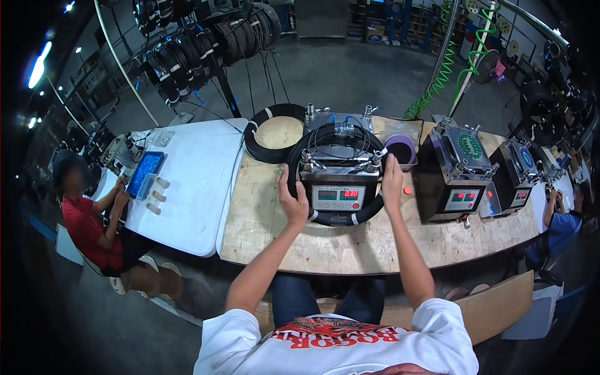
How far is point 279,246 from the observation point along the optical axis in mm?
451

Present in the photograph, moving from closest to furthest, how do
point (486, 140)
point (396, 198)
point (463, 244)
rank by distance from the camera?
point (396, 198), point (463, 244), point (486, 140)

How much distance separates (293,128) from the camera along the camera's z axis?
89.8cm

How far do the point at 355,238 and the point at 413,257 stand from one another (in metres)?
0.262

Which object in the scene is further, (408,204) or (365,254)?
(408,204)

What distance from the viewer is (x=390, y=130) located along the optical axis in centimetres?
70.6

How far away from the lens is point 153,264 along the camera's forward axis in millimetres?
983

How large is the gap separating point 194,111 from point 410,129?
280.9cm

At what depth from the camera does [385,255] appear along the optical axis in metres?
0.590

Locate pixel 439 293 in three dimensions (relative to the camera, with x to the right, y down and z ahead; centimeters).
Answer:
(98.1, 92.4, 103.6)

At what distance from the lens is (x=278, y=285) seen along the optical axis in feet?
1.999

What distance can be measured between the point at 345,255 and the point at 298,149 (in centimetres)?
38.7

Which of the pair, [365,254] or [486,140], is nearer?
[365,254]

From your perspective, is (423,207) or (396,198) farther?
(423,207)

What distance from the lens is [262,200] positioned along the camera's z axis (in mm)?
714

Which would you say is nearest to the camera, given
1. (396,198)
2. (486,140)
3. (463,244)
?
(396,198)

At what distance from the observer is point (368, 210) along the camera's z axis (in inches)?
20.86

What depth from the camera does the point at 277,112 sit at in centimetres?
92.7

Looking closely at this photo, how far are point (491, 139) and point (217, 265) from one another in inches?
92.23

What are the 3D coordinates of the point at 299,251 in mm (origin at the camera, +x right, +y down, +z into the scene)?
(-47, 259, 617)

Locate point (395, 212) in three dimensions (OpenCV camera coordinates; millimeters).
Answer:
(206, 94, 442)

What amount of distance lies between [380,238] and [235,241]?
1.717 ft

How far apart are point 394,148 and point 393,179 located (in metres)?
0.296
